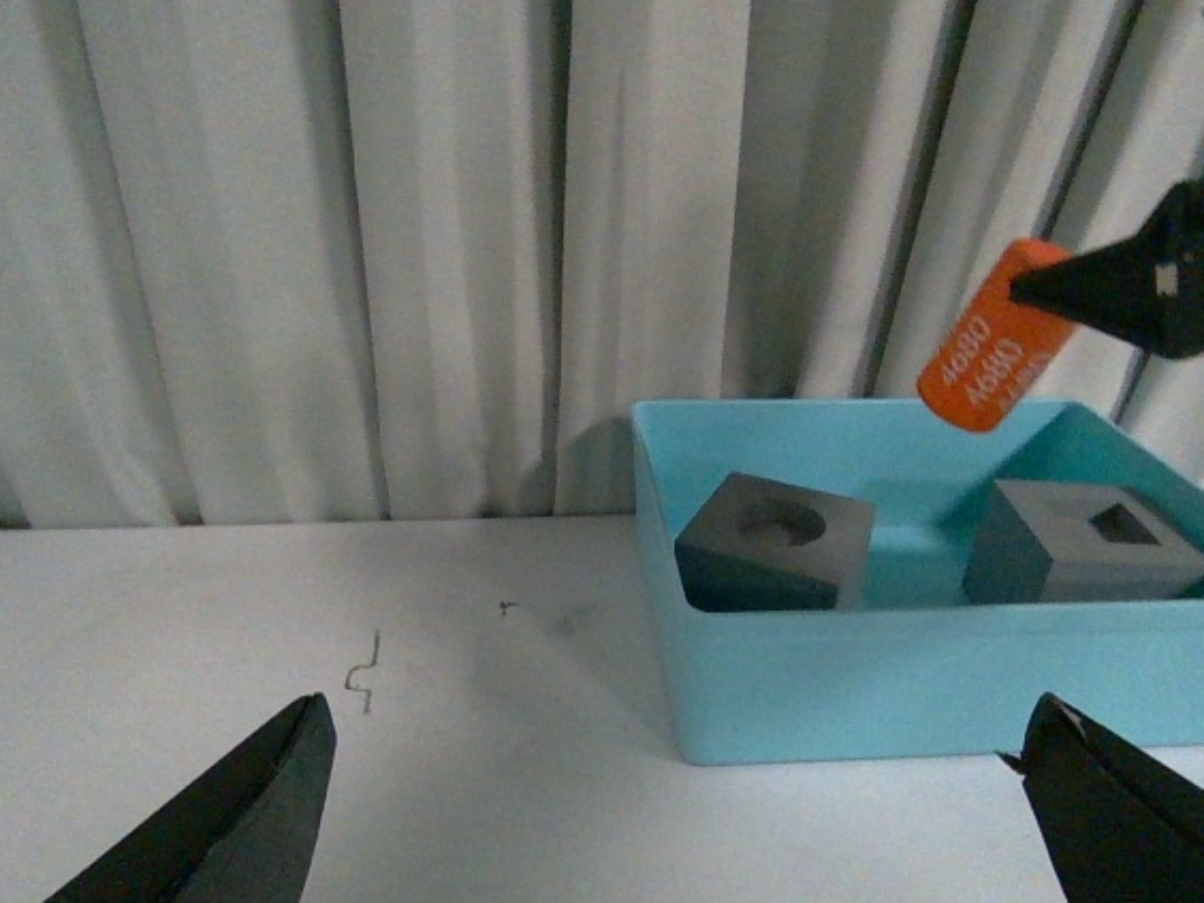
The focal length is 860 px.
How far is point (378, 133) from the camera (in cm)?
46.8
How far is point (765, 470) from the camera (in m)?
0.602
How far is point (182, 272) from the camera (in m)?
0.510
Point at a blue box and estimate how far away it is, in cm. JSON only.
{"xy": [837, 705], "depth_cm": 40.7}
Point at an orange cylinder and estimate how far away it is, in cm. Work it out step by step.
Position in the image: (1000, 346)
Edges: (967, 309), (1046, 363)
Size in the image = √((1046 − 967)² + (363 − 309)²) = 96 px
Real size ≈ 4.0 cm
Depth = focal length × real size / size in the image = 860 × 4.0 / 96 = 35.8 cm
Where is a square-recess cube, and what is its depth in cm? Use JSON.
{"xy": [1051, 543], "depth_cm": 45.9}
